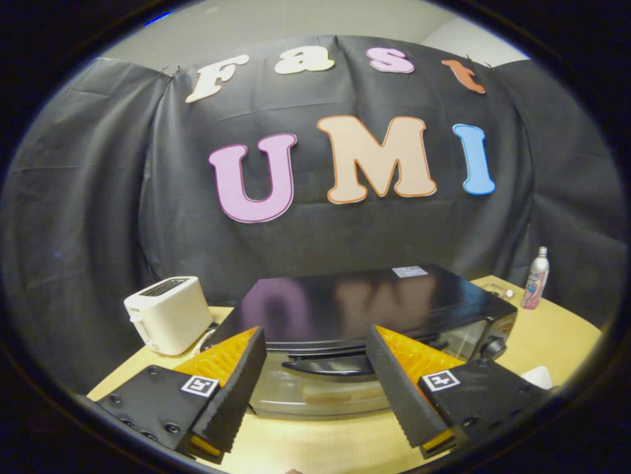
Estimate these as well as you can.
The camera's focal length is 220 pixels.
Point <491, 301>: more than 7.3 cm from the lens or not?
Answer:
yes
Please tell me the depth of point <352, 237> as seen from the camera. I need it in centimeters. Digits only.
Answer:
62.7
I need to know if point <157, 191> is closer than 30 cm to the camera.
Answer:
no
